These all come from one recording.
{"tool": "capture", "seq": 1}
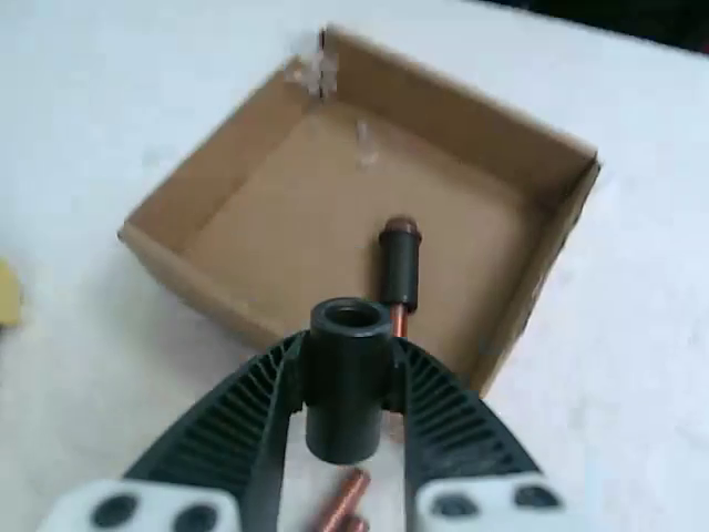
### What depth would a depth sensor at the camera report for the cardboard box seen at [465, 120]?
9.4in

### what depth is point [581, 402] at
8.5in

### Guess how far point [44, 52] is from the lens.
12.2in

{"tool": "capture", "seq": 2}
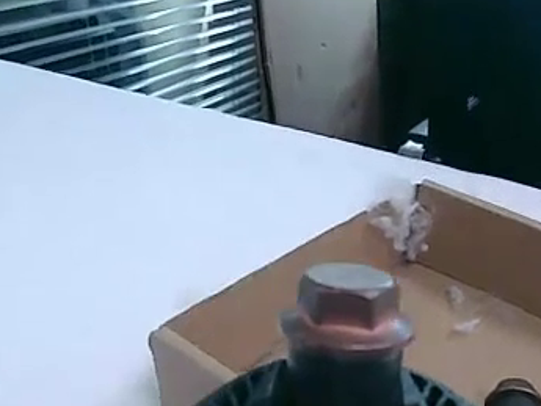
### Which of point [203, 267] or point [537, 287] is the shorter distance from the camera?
Point [537, 287]

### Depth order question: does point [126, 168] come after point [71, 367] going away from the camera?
Yes

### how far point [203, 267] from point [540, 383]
6.4in

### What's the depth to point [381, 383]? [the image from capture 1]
4.7in

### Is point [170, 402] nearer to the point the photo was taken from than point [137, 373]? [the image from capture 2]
Yes

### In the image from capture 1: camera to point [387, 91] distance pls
9.8in

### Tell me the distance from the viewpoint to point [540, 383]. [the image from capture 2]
9.6in

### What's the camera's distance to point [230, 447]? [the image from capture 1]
3.4in

